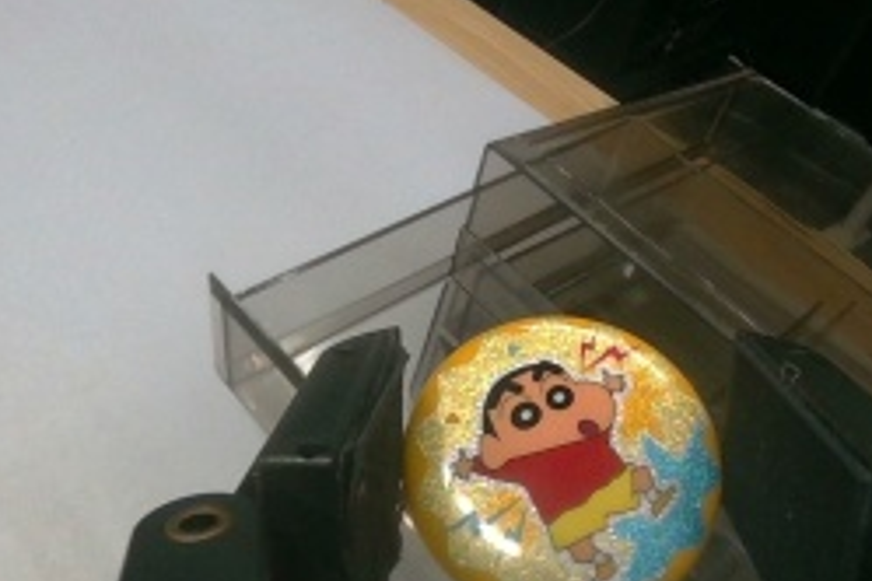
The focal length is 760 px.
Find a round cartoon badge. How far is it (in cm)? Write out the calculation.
Pixel: (558, 463)
Edges: (407, 470), (719, 470)
Span in pixels = 719 - 407 = 312 px
True span ≈ 3.6 cm
Distance = focal length · true span / span in pixels = 760 · 3.6 / 312 = 8.8 cm
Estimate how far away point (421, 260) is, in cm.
18.6
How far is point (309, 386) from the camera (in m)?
0.085
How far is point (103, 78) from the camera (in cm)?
33.4
